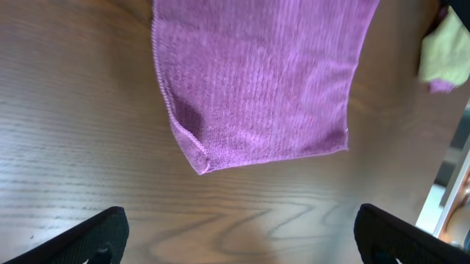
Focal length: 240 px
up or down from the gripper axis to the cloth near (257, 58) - Up.
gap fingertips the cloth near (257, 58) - 8.3 inches.
